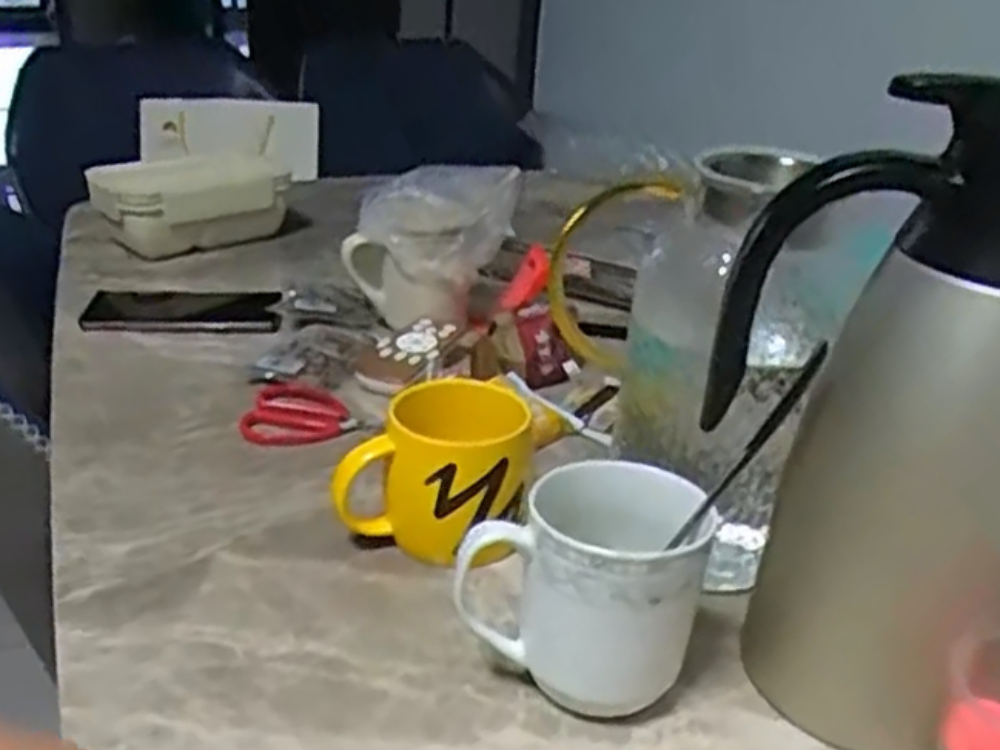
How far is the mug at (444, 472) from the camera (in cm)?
58.2
